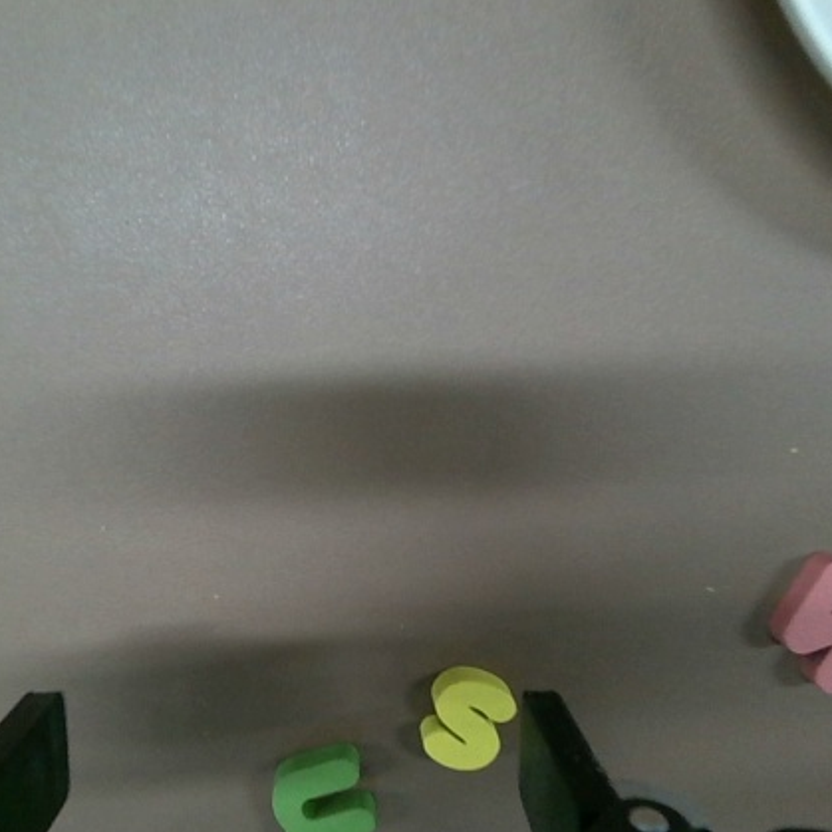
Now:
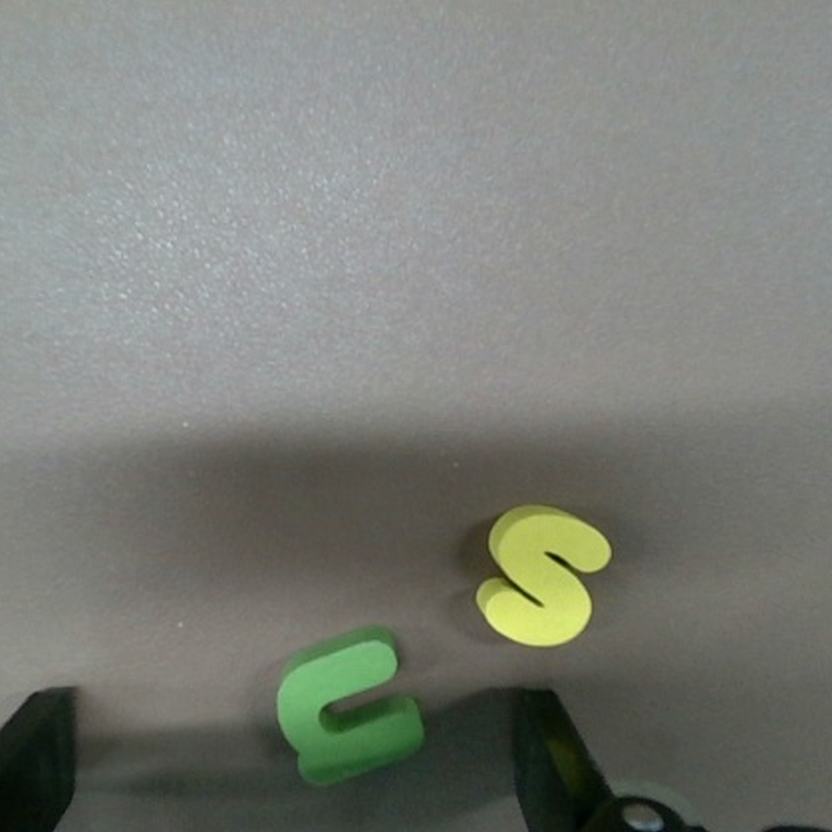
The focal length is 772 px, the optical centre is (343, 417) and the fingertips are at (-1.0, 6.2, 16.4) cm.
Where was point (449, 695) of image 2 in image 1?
[395, 796]
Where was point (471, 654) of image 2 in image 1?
[411, 771]
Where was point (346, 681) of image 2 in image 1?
[323, 785]
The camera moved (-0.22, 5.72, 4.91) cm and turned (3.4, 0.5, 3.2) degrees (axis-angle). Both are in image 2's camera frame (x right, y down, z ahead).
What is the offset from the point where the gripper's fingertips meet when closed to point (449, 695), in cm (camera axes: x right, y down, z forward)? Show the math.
Same point in image 1: (395, 796)
Lens distortion: small
Corrected for the turn = (395, 796) rotated by (-3.4, -0.5, -3.2) degrees = (413, 851)
Disparity in y = 851 − 695 = 156 px
Pixels from centre = 851 − 417 = 434 px
Depth = (focal length × move down − pixels from centre × move ahead) / disparity = (772 × 5.72 − 434 × 4.91) / 156 = (4415.84 − 2130.94) / 156 = 2284.9 / 156 = 14.6 cm
Right of the camera = (x − centre x) × depth / focal length = (449 − 343) × 14.6 / 772 = 2.0 cm
Down from the camera = (y − centre y) × depth / focal length = (695 − 417) × 14.6 / 772 = 5.3 cm
From the fingertips = (right, down, depth) − fingertips = (2.0, 5.3, 14.6) − (-1.0, 6.2, 16.4) = (3.0, -0.9, -1.8) cm
Would closing now pinch that exact spot? maybe
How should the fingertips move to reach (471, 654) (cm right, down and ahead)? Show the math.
Same point in image 1: (411, 771)
Lens distortion: small
Corrected for the turn = (411, 771) rotated by (-3.4, -0.5, -3.2) degrees = (428, 823)
Disparity in y = 823 − 654 = 169 px
Pixels from centre = 823 − 417 = 406 px
Depth = (focal length × move down − pixels from centre × move ahead) / disparity = (772 × 5.72 − 406 × 4.91) / 169 = (4415.84 − 1993.46) / 169 = 2422.38 / 169 = 14.3 cm
Right of the camera = (x − centre x) × depth / focal length = (471 − 343) × 14.3 / 772 = 2.4 cm
Down from the camera = (y − centre y) × depth / focal length = (654 − 417) × 14.3 / 772 = 4.4 cm
From the fingertips = (right, down, depth) − fingertips = (2.4, 4.4, 14.3) − (-1.0, 6.2, 16.4) = (3.4, -1.8, -2.1) cm
Would closing now pinch that exact spot? no
